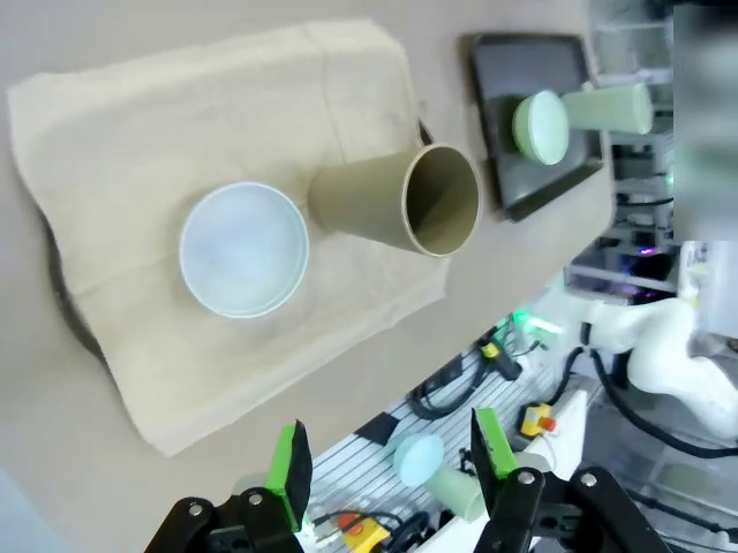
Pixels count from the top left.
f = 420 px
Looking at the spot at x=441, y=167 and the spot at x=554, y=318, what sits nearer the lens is the spot at x=441, y=167.
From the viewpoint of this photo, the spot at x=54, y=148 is 247 mm away.
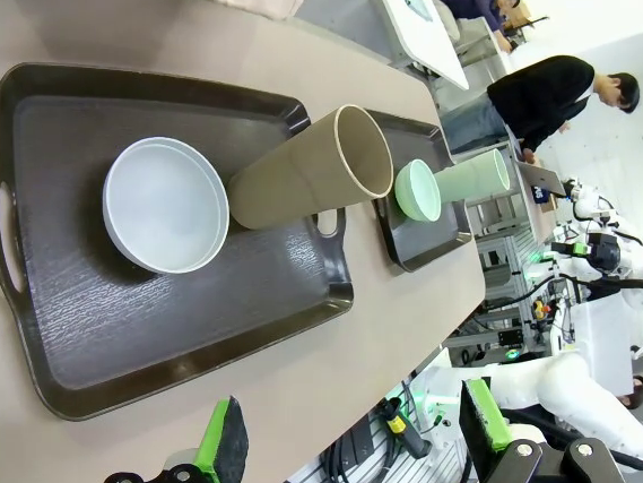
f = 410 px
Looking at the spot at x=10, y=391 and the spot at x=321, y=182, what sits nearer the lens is the spot at x=10, y=391.
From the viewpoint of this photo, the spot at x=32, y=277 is 261 mm away.
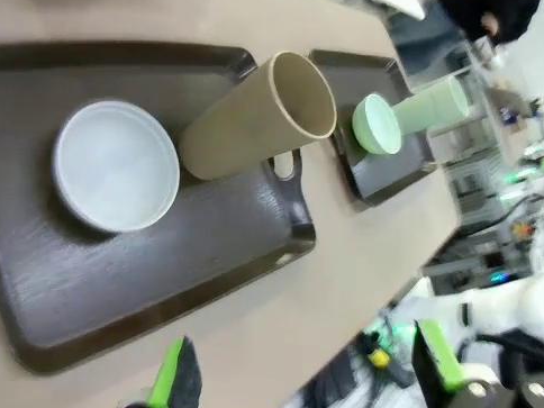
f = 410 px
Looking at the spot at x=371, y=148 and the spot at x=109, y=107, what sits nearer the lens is the spot at x=109, y=107.
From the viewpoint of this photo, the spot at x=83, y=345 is 323 mm away.
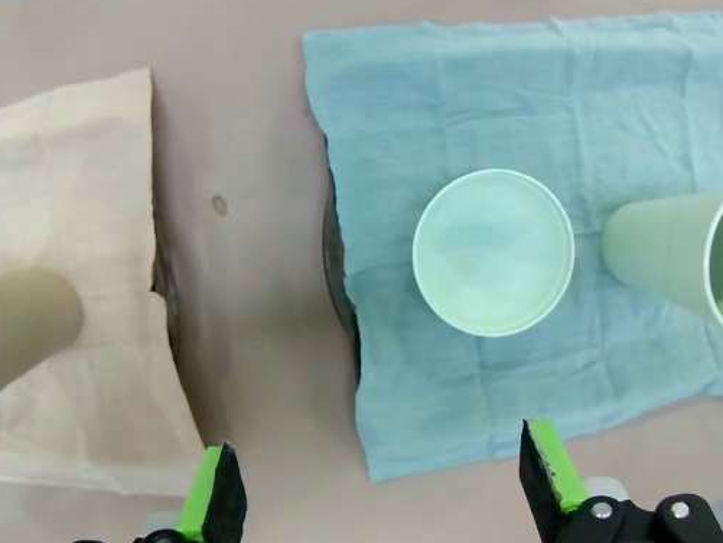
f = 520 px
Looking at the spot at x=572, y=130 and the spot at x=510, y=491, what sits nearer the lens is the spot at x=572, y=130.
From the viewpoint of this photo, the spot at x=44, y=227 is 346 mm away.
